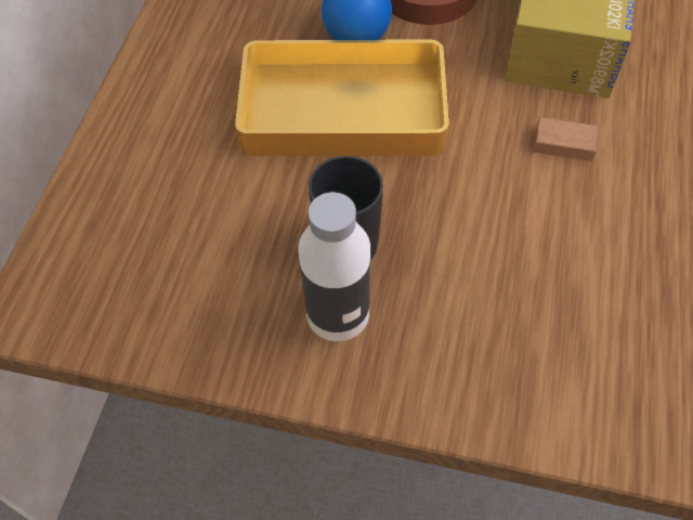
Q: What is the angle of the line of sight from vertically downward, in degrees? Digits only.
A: 32
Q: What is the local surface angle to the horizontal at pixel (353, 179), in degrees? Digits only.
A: 89
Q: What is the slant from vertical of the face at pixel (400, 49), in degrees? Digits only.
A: 0
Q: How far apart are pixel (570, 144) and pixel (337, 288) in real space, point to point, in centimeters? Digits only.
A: 27.4
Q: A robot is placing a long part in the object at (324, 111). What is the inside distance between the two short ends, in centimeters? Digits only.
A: 17.5
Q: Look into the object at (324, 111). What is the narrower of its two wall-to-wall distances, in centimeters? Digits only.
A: 10.4
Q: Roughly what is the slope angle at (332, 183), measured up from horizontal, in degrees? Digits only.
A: 89
